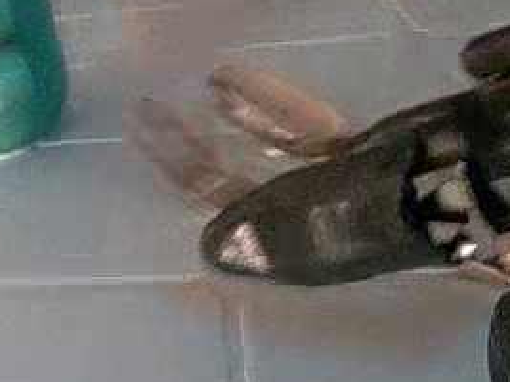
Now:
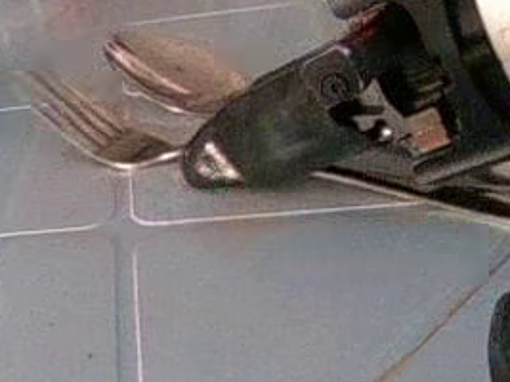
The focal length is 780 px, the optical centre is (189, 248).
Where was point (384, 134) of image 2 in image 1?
moved
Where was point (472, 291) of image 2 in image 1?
out of view
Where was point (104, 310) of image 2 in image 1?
[214, 368]
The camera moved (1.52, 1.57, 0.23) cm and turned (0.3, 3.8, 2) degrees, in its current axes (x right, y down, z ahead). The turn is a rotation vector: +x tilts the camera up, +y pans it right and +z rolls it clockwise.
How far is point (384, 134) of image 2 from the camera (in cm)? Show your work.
In image 1: it moved, so can't triangulate
Estimated depth ≈ 19.5 cm
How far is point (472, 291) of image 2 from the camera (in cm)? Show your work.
In image 1: out of view, so can't triangulate
Estimated depth ≈ 17.3 cm
